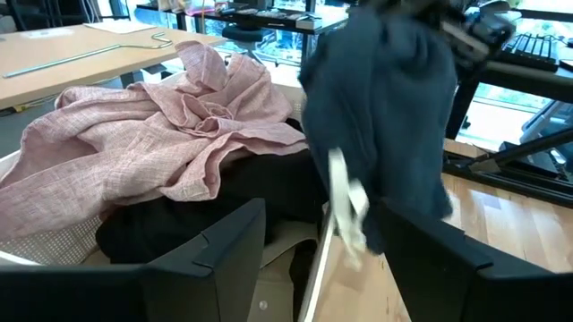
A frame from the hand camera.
Q: Estimate depth: point (269, 47). No need to be exact.
A: 3552mm
Q: how far away is the black garment at (193, 210) from the camera in this shot
No need to be exact.
A: 239mm
Q: Depth estimate for point (474, 206), please. No need to be exact.
A: 646mm
Q: Guess how far point (291, 58) is from the lens. No need to be exact.
A: 3495mm
